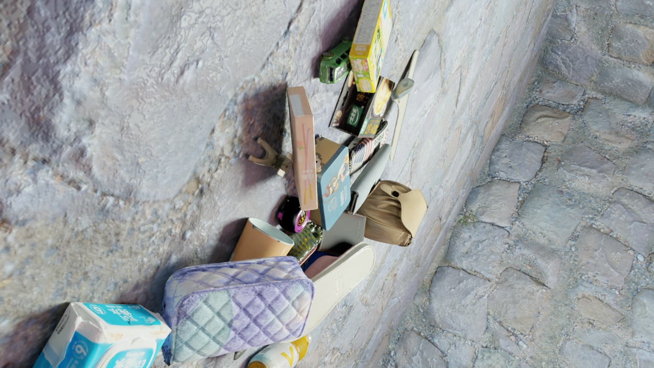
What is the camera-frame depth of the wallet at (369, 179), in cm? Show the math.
Edge pixels: (390, 145), (347, 210)
True size parallel to the image plane ≈ 15.8 cm
Size in pixels = √((390 - 347)² + (210 - 145)²) = 78 px
Focal length ≈ 470 px
Distance from the camera = focal length × true size / size in pixels = 470 × 15.8 / 78 = 95.2 cm
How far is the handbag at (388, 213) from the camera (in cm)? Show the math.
Edge pixels: (360, 207), (418, 227)
True size parallel to the image plane ≈ 14.6 cm
Size in pixels = √((418 - 360)² + (227 - 207)²) = 61 px
Distance from the camera = focal length × true size / size in pixels = 470 × 14.6 / 61 = 112.5 cm
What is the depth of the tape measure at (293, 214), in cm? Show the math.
Edge pixels: (293, 196), (293, 232)
True size parallel to the image plane ≈ 6.2 cm
Size in pixels = 232 - 196 = 36 px
Distance from the camera = focal length × true size / size in pixels = 470 × 6.2 / 36 = 80.9 cm
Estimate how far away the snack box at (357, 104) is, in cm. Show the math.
Edge pixels: (381, 76), (359, 137)
True size parallel to the image plane ≈ 11.7 cm
Size in pixels = √((381 - 359)² + (137 - 76)²) = 65 px
Distance from the camera = focal length × true size / size in pixels = 470 × 11.7 / 65 = 84.6 cm
